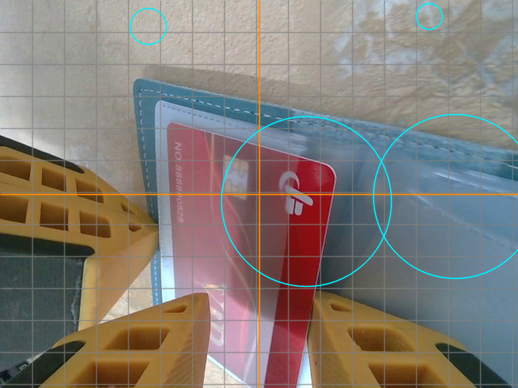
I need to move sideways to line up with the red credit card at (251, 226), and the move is 2 millimeters left.
